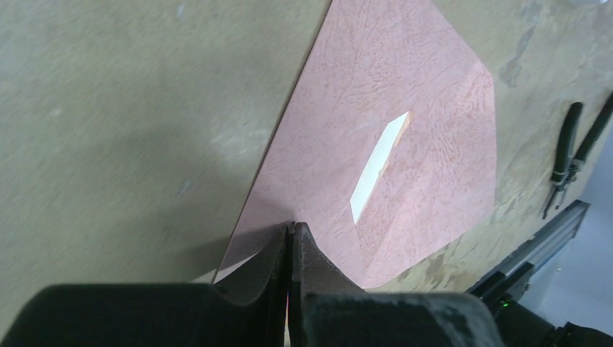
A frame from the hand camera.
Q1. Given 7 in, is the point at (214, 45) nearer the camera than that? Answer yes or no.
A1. Yes.

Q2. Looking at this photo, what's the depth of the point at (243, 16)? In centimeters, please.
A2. 10.4 cm.

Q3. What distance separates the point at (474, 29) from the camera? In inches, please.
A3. 7.0 in.

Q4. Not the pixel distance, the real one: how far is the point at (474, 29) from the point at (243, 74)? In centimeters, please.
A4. 14.4 cm.

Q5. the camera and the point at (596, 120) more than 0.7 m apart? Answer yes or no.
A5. No.

